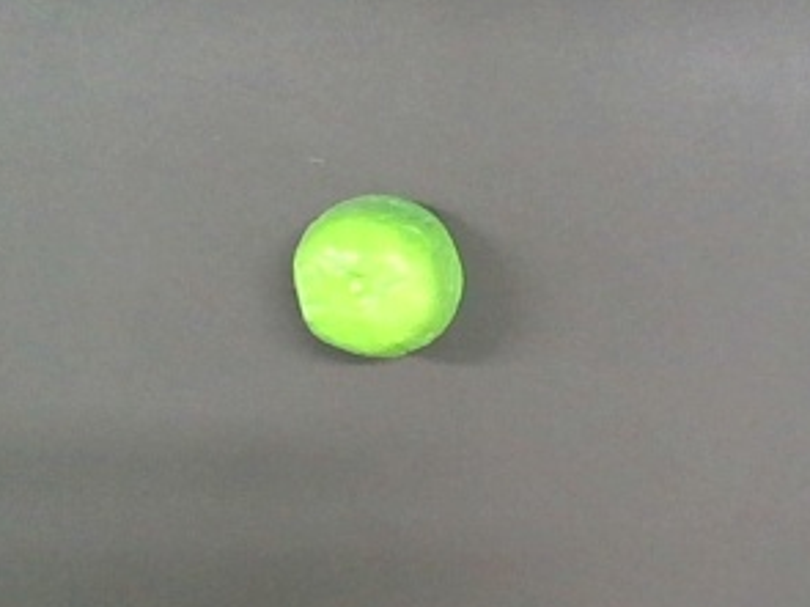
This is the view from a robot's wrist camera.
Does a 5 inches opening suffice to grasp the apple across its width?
Yes
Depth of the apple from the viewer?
Approx. 18.5 inches
